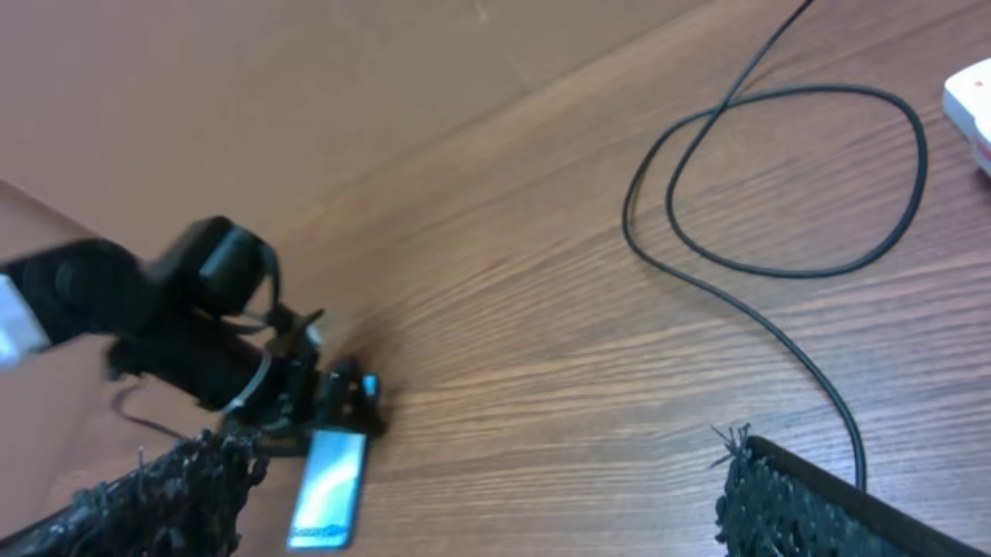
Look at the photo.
Gripper needs to go left or right to reach the phone? left
i need the depth for the phone
(Unit: millimeters) Number only. 444
Which one, up or down in the camera frame, makes the tool point straight at the phone? down
